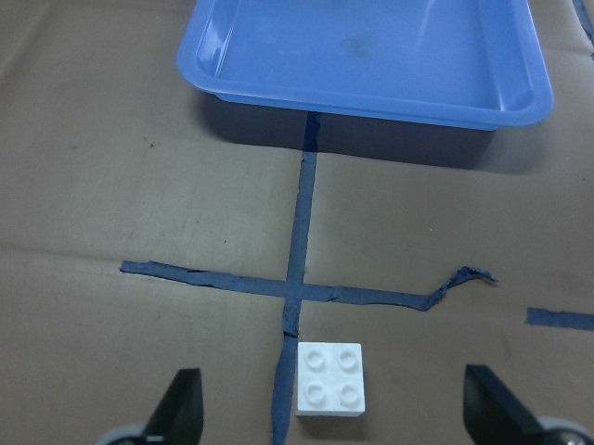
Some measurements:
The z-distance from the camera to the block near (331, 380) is 206 millimeters.
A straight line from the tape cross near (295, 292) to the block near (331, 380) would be 60 millimeters long.
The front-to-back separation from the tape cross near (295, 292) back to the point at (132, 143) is 52 millimeters.
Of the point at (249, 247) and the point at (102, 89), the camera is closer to the point at (249, 247).
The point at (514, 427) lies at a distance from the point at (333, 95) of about 228 millimeters.
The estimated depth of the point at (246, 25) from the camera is 371 millimeters.
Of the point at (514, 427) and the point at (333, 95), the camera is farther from the point at (333, 95).
